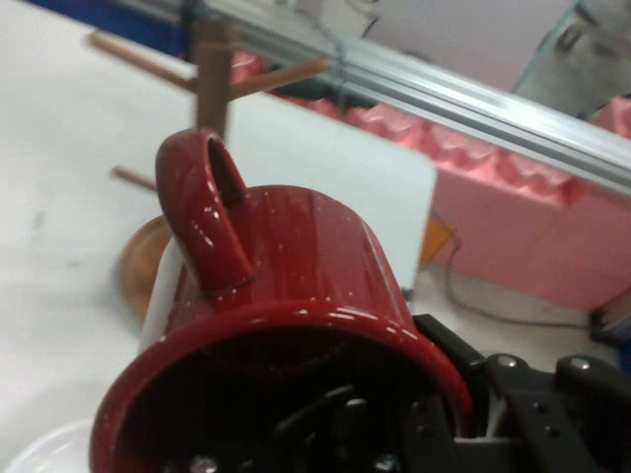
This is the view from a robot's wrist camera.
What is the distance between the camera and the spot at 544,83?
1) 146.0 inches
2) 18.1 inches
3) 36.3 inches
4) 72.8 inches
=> 4) 72.8 inches
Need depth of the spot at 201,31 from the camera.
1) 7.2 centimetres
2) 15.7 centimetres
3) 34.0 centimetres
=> 3) 34.0 centimetres
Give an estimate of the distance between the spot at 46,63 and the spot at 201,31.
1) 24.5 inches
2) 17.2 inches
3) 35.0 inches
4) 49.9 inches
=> 2) 17.2 inches
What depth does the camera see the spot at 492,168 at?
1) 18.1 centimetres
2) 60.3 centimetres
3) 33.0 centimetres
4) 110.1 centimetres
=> 4) 110.1 centimetres
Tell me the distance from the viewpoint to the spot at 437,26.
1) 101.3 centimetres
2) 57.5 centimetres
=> 1) 101.3 centimetres
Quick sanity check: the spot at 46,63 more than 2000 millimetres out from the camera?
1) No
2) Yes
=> 1) No
